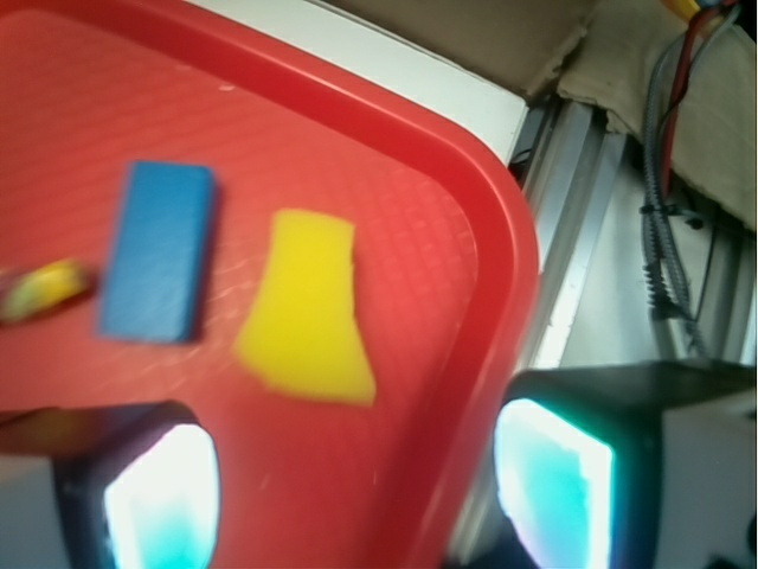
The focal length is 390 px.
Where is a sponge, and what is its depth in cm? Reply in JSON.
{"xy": [306, 306], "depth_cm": 12.1}
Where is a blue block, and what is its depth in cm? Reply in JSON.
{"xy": [156, 253], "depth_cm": 12.8}
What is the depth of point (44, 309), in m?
0.132
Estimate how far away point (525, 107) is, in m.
0.178
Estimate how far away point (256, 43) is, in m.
0.141
